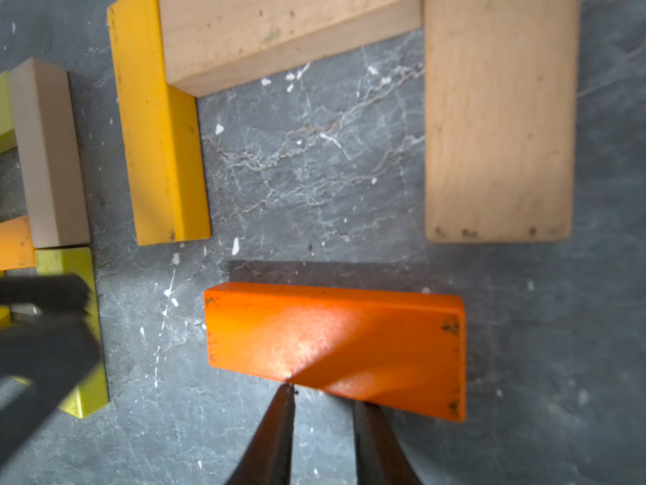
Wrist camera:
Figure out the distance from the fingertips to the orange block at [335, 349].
Something like 0.025 m.
